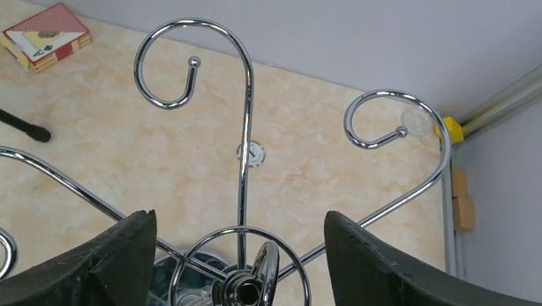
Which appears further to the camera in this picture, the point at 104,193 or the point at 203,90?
the point at 203,90

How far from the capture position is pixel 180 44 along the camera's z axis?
0.575 m

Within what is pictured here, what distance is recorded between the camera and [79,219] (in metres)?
0.439

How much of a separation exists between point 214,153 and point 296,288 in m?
0.208

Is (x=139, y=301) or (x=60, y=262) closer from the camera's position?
(x=60, y=262)

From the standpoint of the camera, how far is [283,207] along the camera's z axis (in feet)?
1.694

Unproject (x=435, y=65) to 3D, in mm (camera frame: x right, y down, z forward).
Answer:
(235, -125, 566)

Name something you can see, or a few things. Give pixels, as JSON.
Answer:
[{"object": "wine glass rack", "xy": [250, 111]}]

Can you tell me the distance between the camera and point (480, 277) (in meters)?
0.573

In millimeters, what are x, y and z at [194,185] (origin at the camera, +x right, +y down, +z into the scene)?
(-101, 43, 495)

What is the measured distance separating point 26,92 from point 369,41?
464 millimetres

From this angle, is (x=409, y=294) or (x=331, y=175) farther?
(x=331, y=175)

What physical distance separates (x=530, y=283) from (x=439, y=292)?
53.6 centimetres

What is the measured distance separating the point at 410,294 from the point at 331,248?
0.060m

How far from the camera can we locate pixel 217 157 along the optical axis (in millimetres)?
519

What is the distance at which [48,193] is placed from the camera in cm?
44.1

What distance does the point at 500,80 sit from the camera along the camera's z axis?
22.76 inches

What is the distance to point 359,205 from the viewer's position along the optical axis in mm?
550
